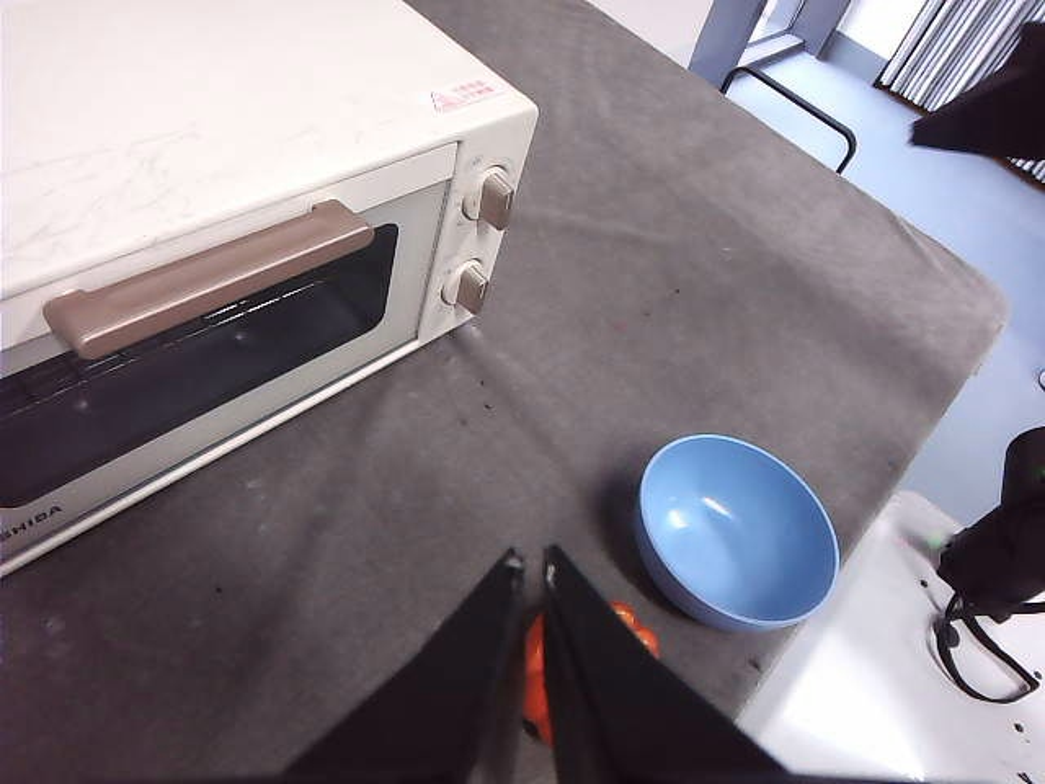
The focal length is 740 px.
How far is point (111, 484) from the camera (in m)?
0.387
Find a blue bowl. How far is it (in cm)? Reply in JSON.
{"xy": [735, 534], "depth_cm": 52.4}
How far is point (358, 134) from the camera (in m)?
0.367
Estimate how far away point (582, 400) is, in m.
0.584
